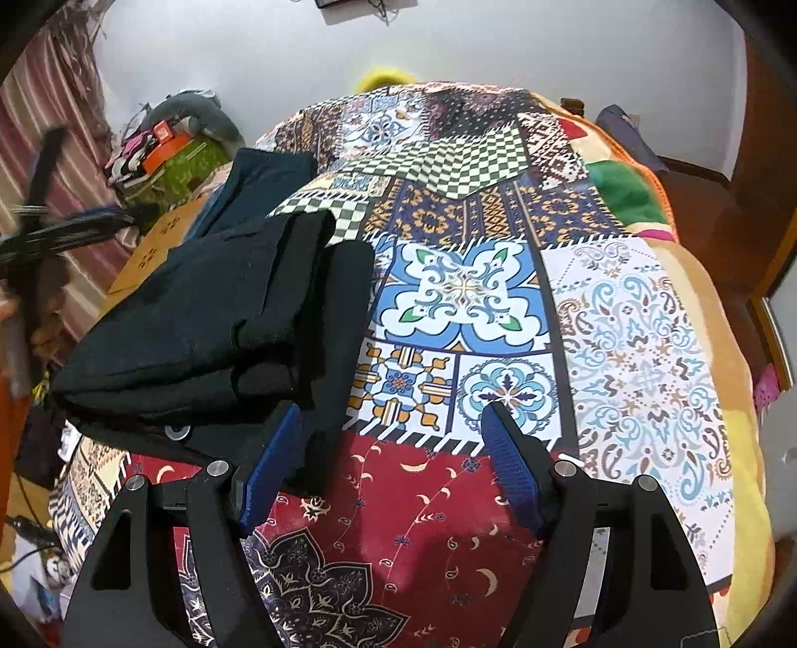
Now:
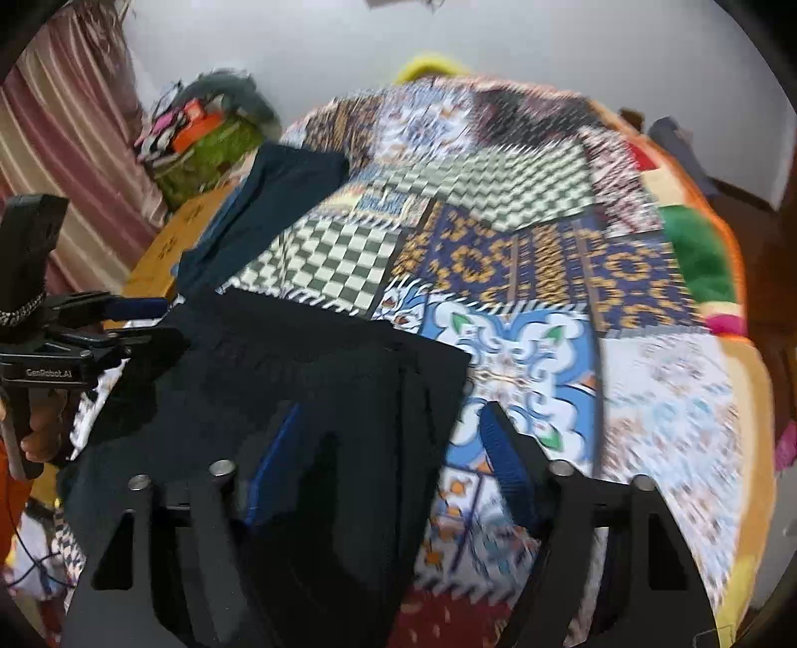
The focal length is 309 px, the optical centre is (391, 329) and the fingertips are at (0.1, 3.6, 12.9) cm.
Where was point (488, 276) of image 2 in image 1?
[444, 228]
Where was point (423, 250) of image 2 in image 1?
[388, 213]
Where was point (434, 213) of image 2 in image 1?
[396, 186]
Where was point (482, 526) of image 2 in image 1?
[466, 392]
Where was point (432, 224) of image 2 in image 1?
[394, 194]
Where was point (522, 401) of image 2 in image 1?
[481, 302]
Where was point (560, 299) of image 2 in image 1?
[505, 234]
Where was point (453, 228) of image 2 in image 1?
[412, 196]
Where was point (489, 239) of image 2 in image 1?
[443, 204]
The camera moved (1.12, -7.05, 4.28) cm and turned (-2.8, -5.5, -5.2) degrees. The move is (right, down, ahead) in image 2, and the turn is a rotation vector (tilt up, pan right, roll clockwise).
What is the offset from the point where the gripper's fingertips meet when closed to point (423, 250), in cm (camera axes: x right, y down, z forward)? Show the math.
Match in image 1: (388, 213)
Lens distortion: too large to triangulate
Estimated depth ≈ 27.3 cm
Right of the camera ≈ 2.9 cm
Down from the camera ≈ -7.2 cm
Offset = (right, down, depth) - fingertips = (2.9, -7.2, 27.3) - (0.1, 3.6, 12.9) = (2.8, -10.8, 14.4) cm
Between the fingers? no
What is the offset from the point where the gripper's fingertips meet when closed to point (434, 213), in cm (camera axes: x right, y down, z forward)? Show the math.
Match in image 1: (396, 186)
Lens distortion: too large to triangulate
Estimated depth ≈ 29.3 cm
Right of the camera ≈ 4.4 cm
Down from the camera ≈ -11.6 cm
Offset = (right, down, depth) - fingertips = (4.4, -11.6, 29.3) - (0.1, 3.6, 12.9) = (4.3, -15.2, 16.4) cm
Between the fingers? no
